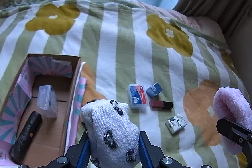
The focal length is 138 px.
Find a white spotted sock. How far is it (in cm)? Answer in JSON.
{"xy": [112, 132], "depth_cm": 10.2}
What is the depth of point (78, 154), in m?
0.086
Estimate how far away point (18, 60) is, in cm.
39.2
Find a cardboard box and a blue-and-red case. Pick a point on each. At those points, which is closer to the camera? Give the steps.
Cardboard box: at (70, 102), depth ≈ 28.2 cm
Blue-and-red case: at (137, 96), depth ≈ 41.1 cm
Compare the depths: 28.2 < 41.1
Closer to the camera: cardboard box
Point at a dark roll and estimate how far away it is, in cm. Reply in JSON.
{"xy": [27, 137], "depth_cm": 28.8}
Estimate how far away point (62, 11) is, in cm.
52.4
